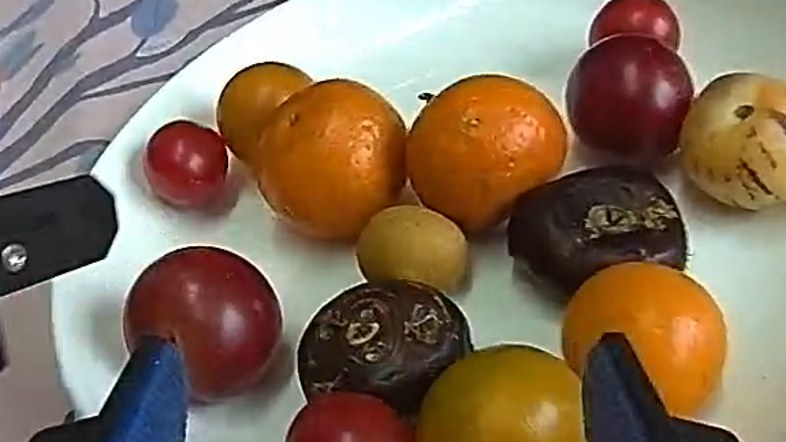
Grasp planning: width of the orange oval fruit @ (485, 140)?
4.3 cm.
how far is it the orange oval fruit @ (485, 140) to the red tomato @ (204, 301)
8.4 cm.
Camera-to-red tomato @ (204, 301) range?
19.9 cm.
